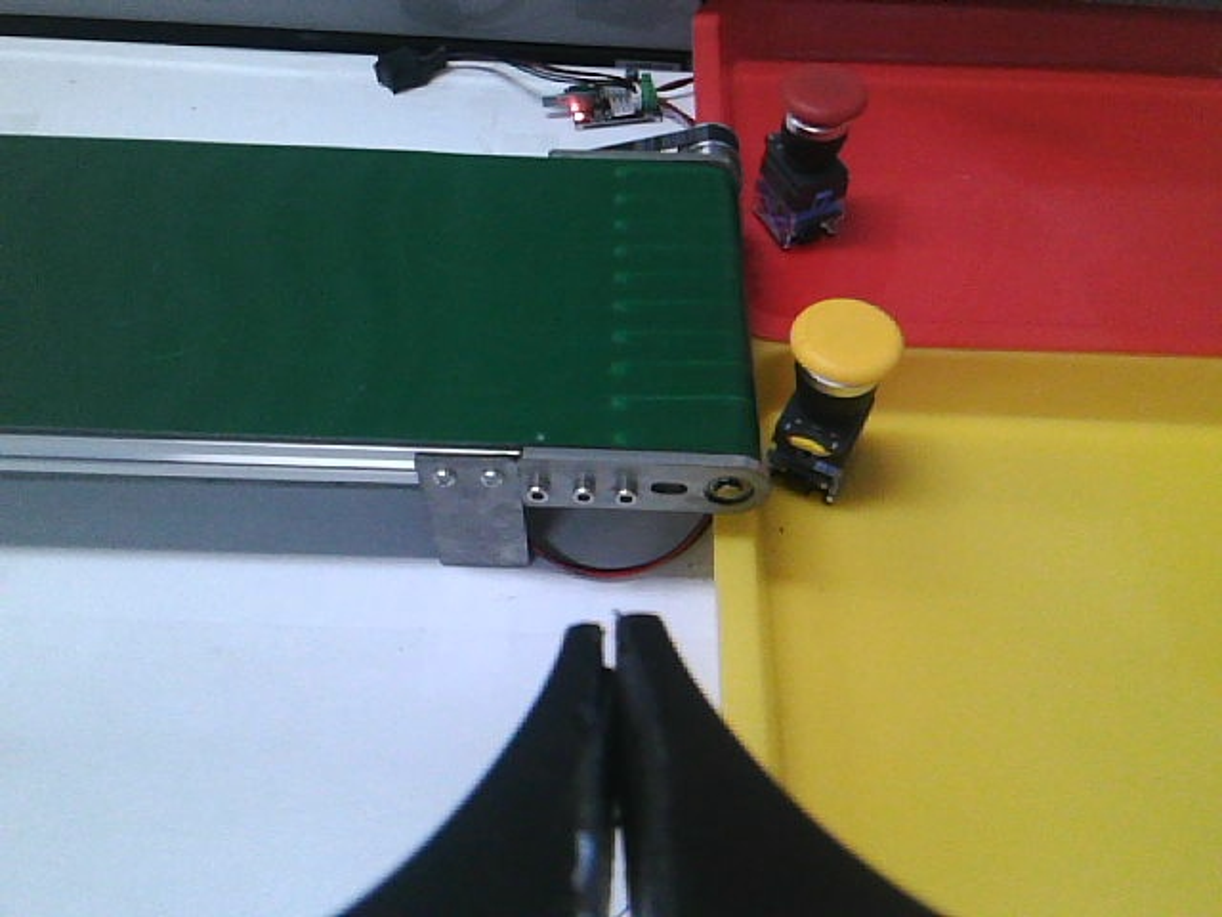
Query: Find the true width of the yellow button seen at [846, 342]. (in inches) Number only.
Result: 1.4
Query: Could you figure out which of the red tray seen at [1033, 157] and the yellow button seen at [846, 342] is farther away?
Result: red tray
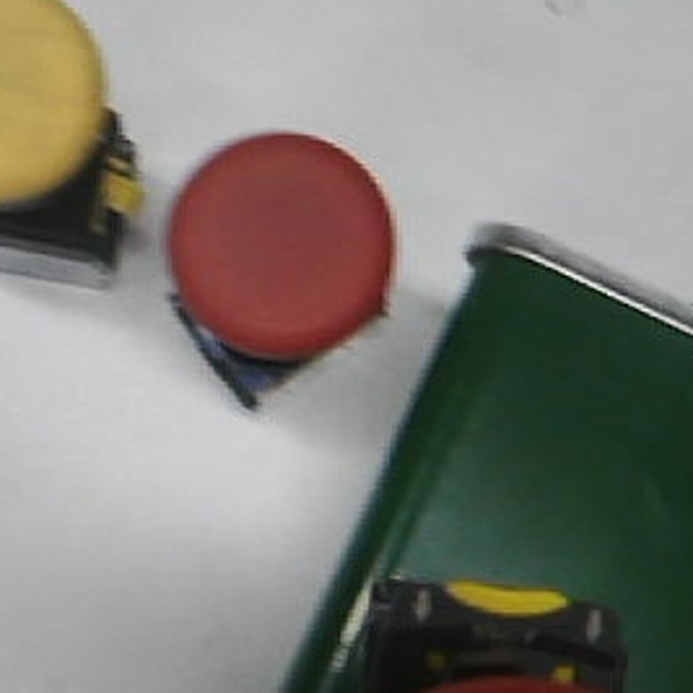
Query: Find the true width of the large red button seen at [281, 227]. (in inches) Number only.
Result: 1.5
